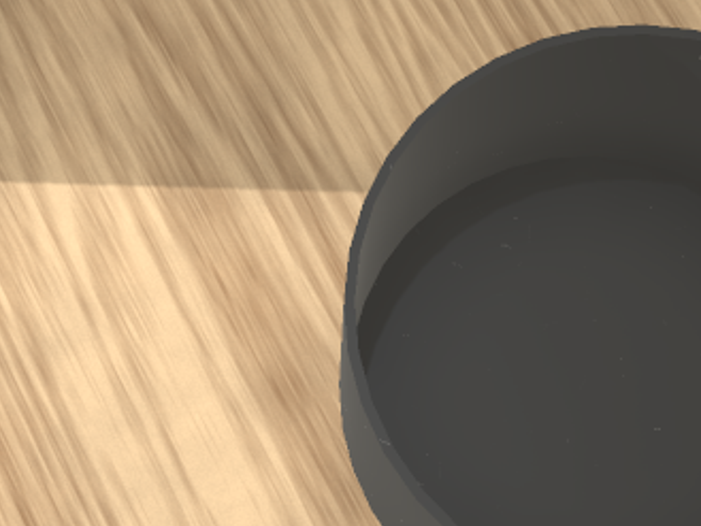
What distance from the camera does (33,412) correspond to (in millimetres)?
603

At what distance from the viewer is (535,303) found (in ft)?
2.027

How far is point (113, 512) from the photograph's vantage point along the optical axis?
594 millimetres

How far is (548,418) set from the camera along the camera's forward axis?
606 millimetres
